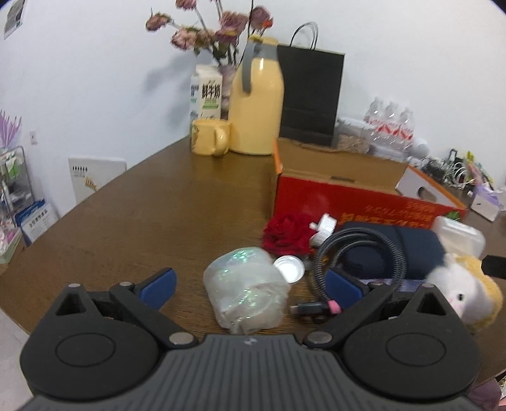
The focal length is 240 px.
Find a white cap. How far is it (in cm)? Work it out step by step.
Position in the image: (289, 269)
Edge pixels: (282, 256), (300, 279)
Size in pixels = sqrt((300 - 282)**2 + (279 - 256)**2) = 29 px
Actual size ~ 2.9 cm
Distance = focal length * actual size / size in pixels = 240 * 2.9 / 29 = 24.0 cm
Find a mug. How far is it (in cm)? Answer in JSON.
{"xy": [209, 136], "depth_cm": 53.0}
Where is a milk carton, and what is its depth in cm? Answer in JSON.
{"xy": [206, 92], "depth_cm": 60.2}
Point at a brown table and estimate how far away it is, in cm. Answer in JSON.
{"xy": [158, 221], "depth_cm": 29.6}
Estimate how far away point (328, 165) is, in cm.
49.0
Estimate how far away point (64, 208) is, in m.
1.148
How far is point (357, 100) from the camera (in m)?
0.706
